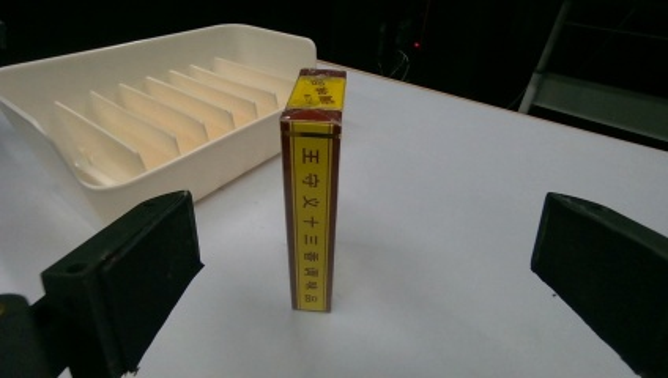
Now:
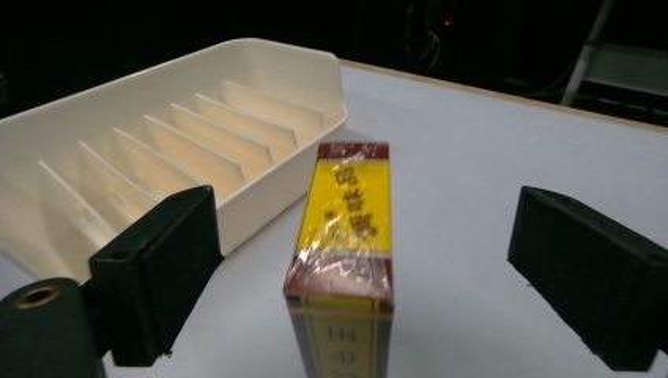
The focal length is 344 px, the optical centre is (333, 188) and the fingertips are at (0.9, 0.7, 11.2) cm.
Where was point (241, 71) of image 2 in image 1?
[231, 51]
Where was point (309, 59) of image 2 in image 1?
[291, 43]
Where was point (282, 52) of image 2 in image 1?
[268, 37]
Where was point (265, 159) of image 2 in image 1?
[251, 114]
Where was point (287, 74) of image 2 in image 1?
[271, 56]
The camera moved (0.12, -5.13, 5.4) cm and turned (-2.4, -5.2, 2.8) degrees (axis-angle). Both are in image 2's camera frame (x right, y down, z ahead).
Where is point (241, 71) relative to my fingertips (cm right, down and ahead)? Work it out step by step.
Match in image 1: (231, 51)
Lens distortion: small
Without the rotation = (231, 51) rotated by (2.4, 5.2, -2.8) degrees = (256, 42)
Disparity in y = 42 − 71 = -29 px
Pixels from centre = 42 − 188 = -146 px
Depth = (focal length × move down − pixels from centre × move ahead) ÷ disparity = (344 × (-5.13) − (-146) × 5.4) ÷ (-29) = (-1764.72 − (-788.4)) ÷ (-29) = -976.32 ÷ (-29) = 33.7 cm
Right of the camera = (x − centre x) × depth ÷ focal length = (241 − 333) × 33.7 ÷ 344 = -9.0 cm
Down from the camera = (y − centre y) × depth ÷ focal length = (71 − 188) × 33.7 ÷ 344 = -11.5 cm
Offset = (right, down, depth) − fingertips = (-9.0, -11.5, 33.7) − (0.9, 0.7, 11.2) = (-9.9, -12.2, 22.5) cm
Would the fingertips close on that exact spot? no
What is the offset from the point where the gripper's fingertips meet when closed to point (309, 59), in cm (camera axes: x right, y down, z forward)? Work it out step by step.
Match in image 1: (291, 43)
Lens distortion: small
Without the rotation = (291, 43) rotated by (2.4, 5.2, -2.8) degrees = (314, 28)
Disparity in y = 28 − 59 = -31 px
Pixels from centre = 28 − 188 = -160 px
Depth = (focal length × move down − pixels from centre × move ahead) ÷ disparity = (344 × (-5.13) − (-160) × 5.4) ÷ (-31) = (-1764.72 − (-864)) ÷ (-31) = -900.72 ÷ (-31) = 29.1 cm
Right of the camera ≈ -2.0 cm
Down from the camera ≈ -11.1 cm
Offset = (right, down, depth) − fingertips = (-2.0, -11.1, 29.1) − (0.9, 0.7, 11.2) = (-2.9, -11.8, 17.9) cm
Would the fingertips close on that exact spot? no
